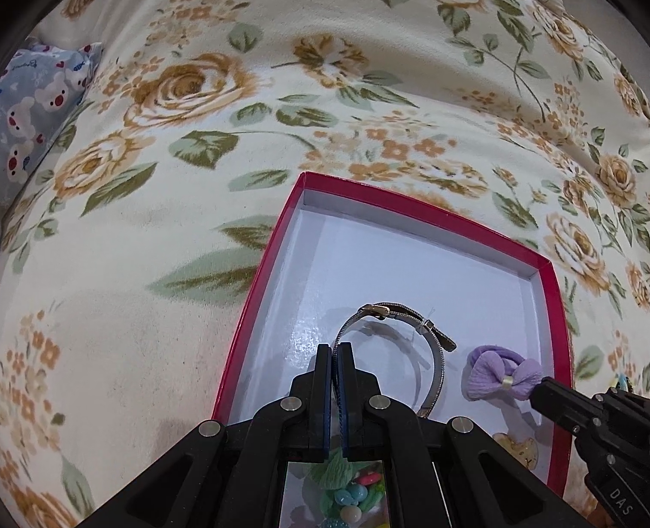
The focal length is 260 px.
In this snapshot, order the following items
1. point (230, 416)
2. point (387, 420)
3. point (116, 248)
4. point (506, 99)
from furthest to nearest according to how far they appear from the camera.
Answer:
point (506, 99) → point (116, 248) → point (230, 416) → point (387, 420)

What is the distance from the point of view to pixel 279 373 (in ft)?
0.402

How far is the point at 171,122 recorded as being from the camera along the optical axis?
0.817 ft

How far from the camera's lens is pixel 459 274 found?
17.2 cm

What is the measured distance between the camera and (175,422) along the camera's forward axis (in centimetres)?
10.2

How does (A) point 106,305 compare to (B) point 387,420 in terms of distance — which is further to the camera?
(A) point 106,305

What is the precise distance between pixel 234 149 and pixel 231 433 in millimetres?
243

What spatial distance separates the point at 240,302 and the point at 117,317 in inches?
3.62

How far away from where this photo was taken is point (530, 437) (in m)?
0.112

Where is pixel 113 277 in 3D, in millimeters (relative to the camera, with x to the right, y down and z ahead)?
(-158, 6, 150)

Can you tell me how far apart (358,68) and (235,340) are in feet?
1.207

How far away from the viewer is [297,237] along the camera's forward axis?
166mm

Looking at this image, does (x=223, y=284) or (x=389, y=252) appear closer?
(x=223, y=284)

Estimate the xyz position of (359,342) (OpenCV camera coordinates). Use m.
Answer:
(0.019, 0.042, 0.137)

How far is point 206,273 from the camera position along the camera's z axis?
0.146 metres

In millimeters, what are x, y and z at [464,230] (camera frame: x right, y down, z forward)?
(100, -26, 171)

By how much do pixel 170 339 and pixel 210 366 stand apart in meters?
0.029

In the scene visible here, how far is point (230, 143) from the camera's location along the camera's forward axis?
0.778 ft

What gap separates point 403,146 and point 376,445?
276 mm

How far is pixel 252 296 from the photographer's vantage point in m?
0.114

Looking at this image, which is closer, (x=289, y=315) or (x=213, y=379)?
(x=213, y=379)

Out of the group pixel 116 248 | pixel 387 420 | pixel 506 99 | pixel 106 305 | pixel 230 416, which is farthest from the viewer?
pixel 506 99

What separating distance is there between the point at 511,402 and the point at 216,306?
0.197 meters
